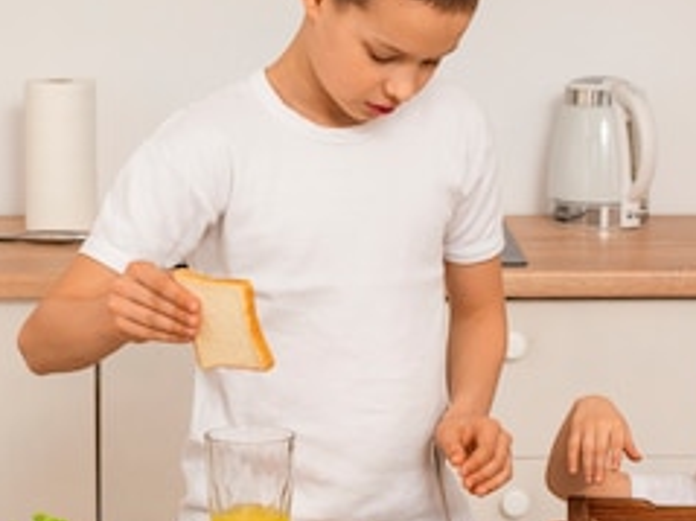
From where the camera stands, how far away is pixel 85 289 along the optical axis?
2.40m

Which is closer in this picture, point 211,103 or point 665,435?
point 211,103

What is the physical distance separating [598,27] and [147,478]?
43.2 inches

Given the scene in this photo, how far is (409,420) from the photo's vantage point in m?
2.55

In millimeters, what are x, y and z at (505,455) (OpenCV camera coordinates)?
(146, 181, 2278)

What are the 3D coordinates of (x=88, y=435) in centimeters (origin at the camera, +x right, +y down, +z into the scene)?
(-38, 25, 355)

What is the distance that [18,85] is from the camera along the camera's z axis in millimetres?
4007

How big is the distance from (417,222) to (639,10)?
5.15 feet

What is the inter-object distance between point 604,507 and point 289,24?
1948 millimetres

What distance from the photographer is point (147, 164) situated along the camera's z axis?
2484 mm

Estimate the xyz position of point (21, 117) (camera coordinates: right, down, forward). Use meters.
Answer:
(-0.54, -0.23, 4.02)

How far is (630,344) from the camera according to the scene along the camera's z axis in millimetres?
3500

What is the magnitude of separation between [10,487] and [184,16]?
0.88 meters

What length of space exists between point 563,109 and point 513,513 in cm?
71

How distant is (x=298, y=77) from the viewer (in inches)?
99.1

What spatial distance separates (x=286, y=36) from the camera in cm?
399

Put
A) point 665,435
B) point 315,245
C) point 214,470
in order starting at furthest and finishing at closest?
point 665,435 → point 315,245 → point 214,470

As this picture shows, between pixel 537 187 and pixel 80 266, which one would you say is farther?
pixel 537 187

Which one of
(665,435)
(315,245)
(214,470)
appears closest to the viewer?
(214,470)

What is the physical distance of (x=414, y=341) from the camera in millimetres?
2565

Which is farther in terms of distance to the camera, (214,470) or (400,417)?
(400,417)

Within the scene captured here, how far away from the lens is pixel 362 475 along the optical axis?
2.52 m

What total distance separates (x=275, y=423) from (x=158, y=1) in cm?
160
